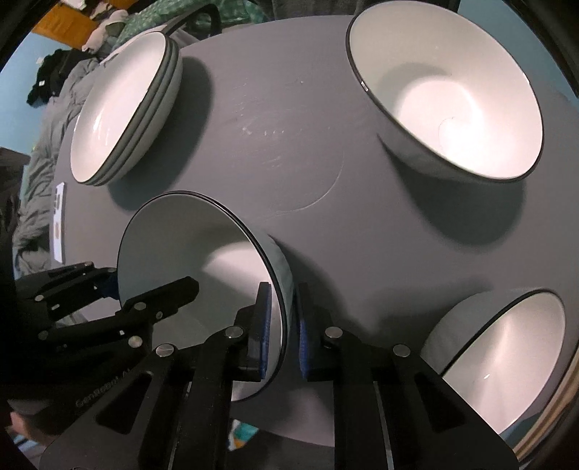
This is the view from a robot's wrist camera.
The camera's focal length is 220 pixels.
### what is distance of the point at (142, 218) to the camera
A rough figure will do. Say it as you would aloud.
one hundred three millimetres

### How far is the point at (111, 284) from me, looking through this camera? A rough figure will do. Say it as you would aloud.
one hundred twenty-nine millimetres

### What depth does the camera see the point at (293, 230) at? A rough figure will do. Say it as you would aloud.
one hundred fifty-one millimetres

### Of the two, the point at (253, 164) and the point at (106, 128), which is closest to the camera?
the point at (253, 164)

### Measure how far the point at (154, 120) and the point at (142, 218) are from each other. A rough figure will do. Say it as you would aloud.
ninety-nine millimetres

